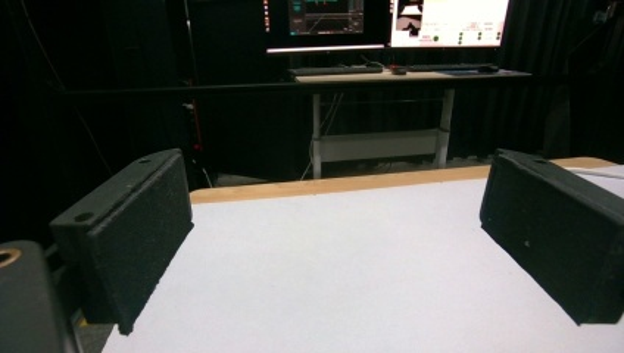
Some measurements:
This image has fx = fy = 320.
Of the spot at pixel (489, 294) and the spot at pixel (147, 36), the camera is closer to the spot at pixel (489, 294).
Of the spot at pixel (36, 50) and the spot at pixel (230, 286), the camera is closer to the spot at pixel (230, 286).
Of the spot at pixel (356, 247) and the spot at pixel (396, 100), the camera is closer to the spot at pixel (356, 247).
